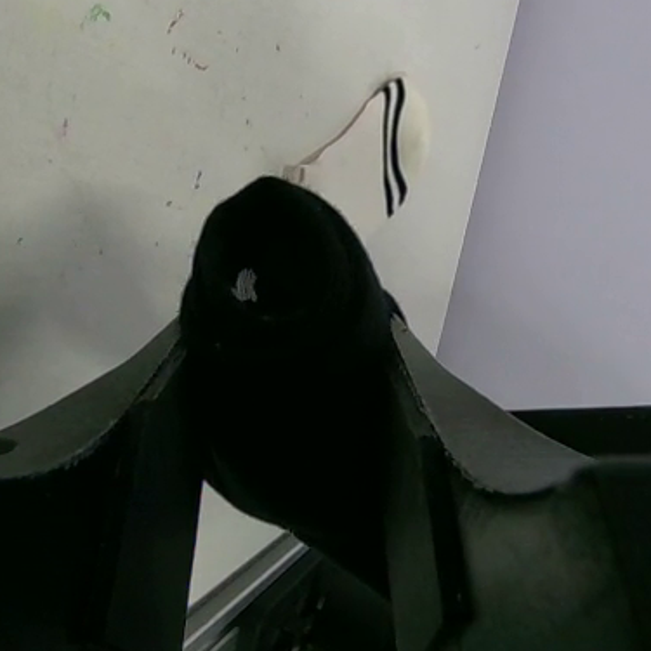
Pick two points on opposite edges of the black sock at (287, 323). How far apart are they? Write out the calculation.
Actual span: about 6.8 cm
Opposite edges: (279, 525), (294, 185)
Span in pixels = sqrt((294 - 279)^2 + (525 - 185)^2) = 340 px
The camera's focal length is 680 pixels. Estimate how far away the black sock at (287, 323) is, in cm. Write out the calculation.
Depth = focal length * actual span / span in pixels = 680 * 6.8 / 340 = 13.6 cm
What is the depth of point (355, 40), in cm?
31.4
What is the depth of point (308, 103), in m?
0.29
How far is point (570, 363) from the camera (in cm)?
64.6
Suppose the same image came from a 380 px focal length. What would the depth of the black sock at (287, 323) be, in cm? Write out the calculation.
Depth = focal length * actual span / span in pixels = 380 * 6.8 / 340 = 7.6 cm
